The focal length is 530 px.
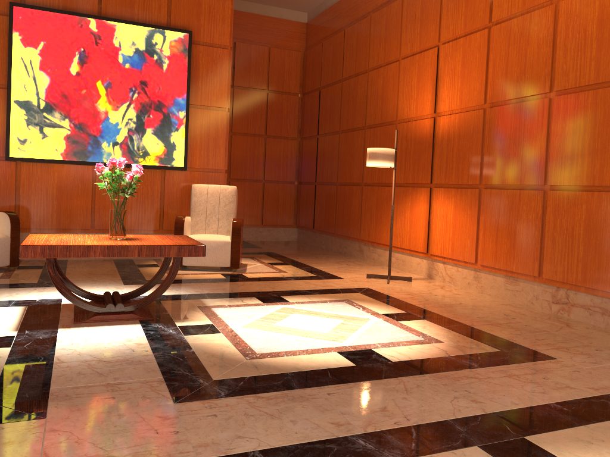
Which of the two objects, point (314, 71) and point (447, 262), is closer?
point (447, 262)

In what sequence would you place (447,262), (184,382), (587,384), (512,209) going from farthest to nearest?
1. (447,262)
2. (512,209)
3. (587,384)
4. (184,382)

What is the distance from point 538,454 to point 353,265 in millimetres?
4864

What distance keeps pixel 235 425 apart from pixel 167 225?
15.7ft

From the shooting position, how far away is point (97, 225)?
6307mm

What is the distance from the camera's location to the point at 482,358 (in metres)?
3.15

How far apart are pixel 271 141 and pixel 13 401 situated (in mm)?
7478

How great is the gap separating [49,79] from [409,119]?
13.9 feet

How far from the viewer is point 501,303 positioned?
4842 millimetres

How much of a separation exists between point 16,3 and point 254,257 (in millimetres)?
4093

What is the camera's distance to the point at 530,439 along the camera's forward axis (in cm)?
211

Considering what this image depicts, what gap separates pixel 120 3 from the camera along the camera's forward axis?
6.29 m

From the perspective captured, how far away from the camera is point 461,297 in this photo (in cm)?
501

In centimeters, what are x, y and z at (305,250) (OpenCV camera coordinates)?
(0, 68, 826)

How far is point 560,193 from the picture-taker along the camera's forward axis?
4405mm

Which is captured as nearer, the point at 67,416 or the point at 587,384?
the point at 67,416

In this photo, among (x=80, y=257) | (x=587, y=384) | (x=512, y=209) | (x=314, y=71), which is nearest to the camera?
(x=587, y=384)

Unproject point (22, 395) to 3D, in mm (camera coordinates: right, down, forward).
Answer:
(-1237, 826, 2315)

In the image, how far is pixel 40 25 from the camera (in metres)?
5.91

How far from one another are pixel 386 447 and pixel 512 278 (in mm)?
3369

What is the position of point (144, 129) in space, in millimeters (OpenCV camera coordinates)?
(-1948, -947, 6406)

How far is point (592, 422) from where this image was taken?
2308 mm

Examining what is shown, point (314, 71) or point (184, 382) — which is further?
point (314, 71)
